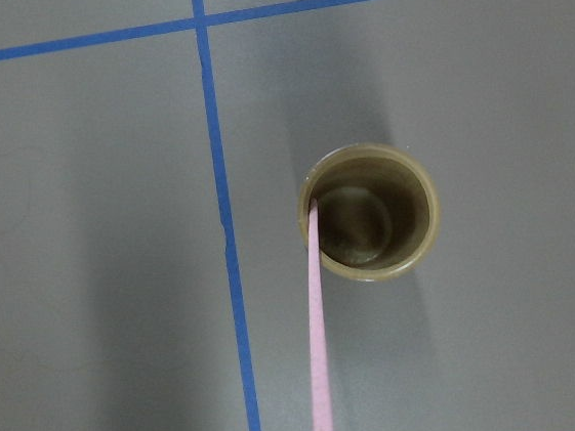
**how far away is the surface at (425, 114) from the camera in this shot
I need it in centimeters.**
40.4 cm.

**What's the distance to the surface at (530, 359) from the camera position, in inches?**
15.2 in.

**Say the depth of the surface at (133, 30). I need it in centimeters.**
41.9 cm.

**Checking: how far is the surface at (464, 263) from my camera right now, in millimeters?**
394 mm.

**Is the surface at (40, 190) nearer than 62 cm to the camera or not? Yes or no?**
Yes.

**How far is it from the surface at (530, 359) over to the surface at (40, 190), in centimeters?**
43.7 cm.

